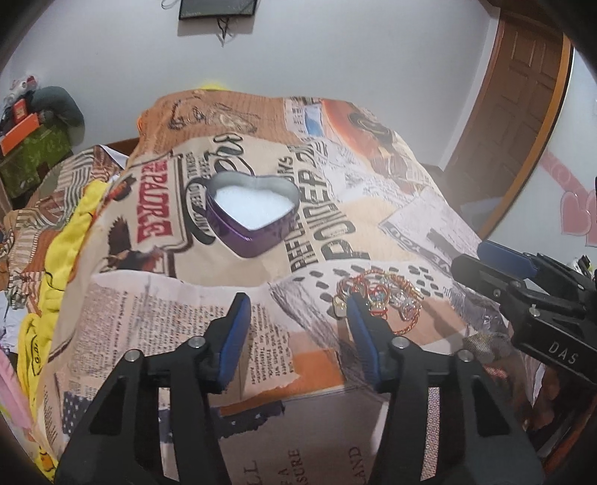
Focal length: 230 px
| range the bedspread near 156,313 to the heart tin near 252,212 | 0.130 m. |
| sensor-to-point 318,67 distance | 1.091 m. |
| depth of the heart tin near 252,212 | 0.221 m. |
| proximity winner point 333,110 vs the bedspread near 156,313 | The bedspread near 156,313. |
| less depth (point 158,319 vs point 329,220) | Point 158,319. |
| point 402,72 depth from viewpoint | 1.169 m. |
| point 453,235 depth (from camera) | 0.320 m. |
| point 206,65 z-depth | 0.916 m. |
